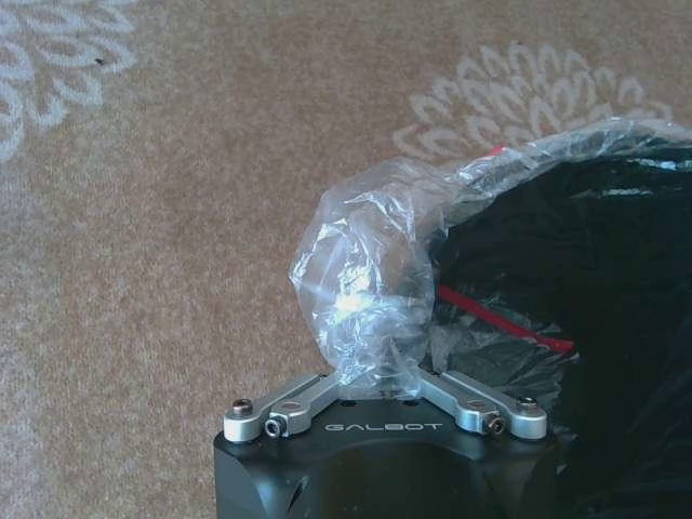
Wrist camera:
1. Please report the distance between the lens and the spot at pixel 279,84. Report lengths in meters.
0.489
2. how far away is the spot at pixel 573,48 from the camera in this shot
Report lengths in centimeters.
59.1
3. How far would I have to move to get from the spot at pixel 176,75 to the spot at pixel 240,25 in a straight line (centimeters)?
10.2
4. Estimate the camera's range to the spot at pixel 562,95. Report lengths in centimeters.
56.3
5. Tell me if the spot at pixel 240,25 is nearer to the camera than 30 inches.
Yes
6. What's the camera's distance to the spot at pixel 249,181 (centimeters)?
45.0
